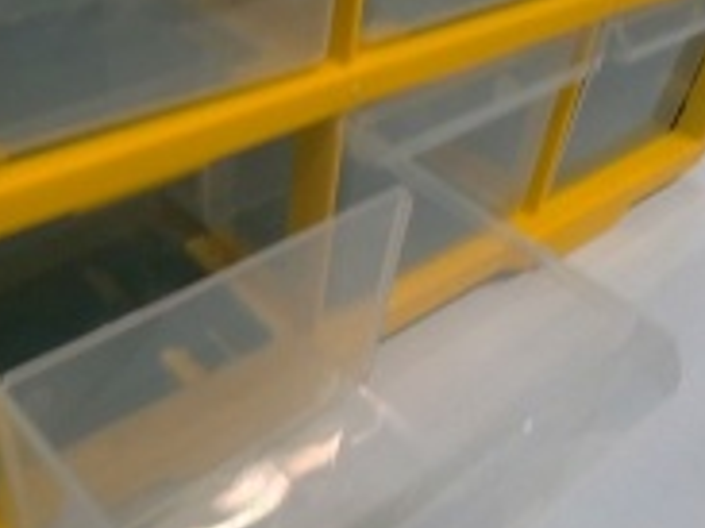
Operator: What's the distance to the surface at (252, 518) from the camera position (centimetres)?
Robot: Around 24.9 cm
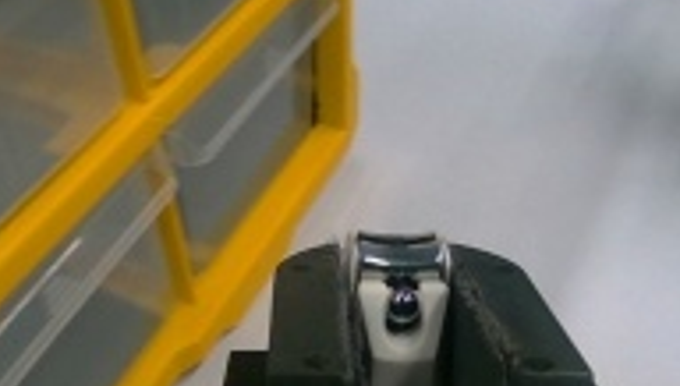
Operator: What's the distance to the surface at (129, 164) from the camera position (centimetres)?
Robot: Around 22.8 cm
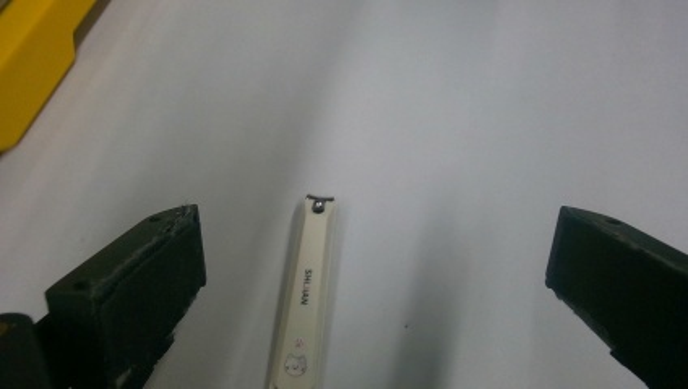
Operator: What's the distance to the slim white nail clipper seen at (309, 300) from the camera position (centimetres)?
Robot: Around 11.8 cm
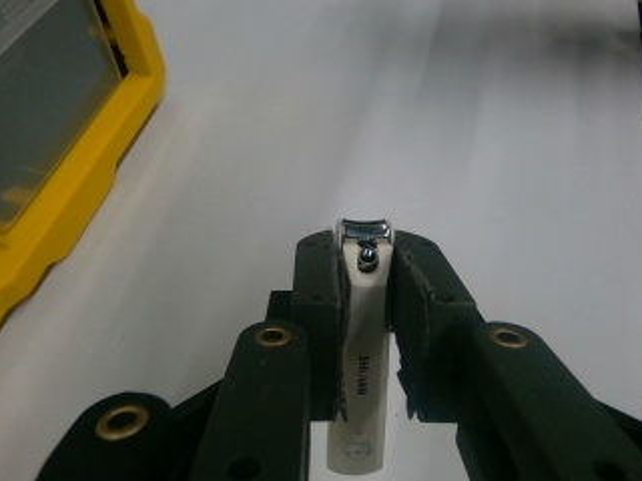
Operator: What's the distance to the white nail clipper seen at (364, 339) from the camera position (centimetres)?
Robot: Around 9.6 cm
